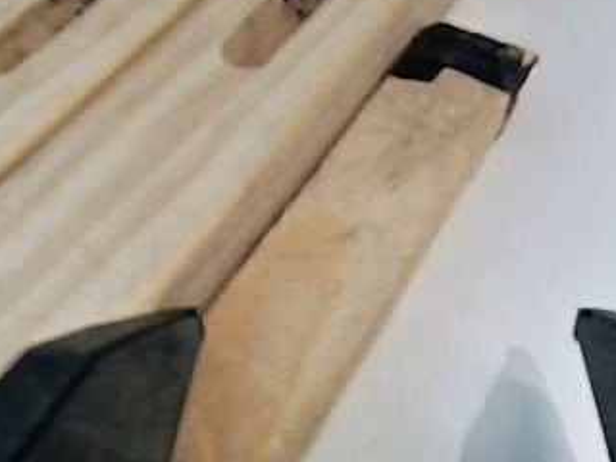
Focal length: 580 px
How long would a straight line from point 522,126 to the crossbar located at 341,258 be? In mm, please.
59 mm
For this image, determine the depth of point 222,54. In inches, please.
5.1 in
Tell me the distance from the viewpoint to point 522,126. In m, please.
0.137 m
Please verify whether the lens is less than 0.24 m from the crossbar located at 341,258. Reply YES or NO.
YES
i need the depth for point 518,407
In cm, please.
10.4 cm
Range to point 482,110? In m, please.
0.130 m
